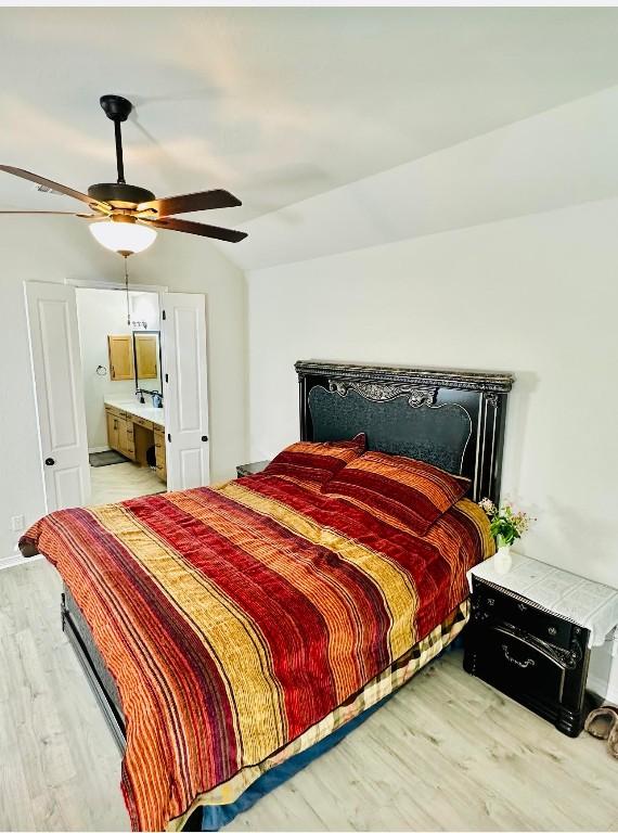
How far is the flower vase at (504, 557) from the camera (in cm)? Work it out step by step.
Opposite edges: (500, 535), (500, 574)
Actual size ≈ 20.5 cm
Size in pixels = 574 - 535 = 39 px
Focal length ≈ 460 px
Distance = focal length * actual size / size in pixels = 460 * 20.5 / 39 = 241.8 cm
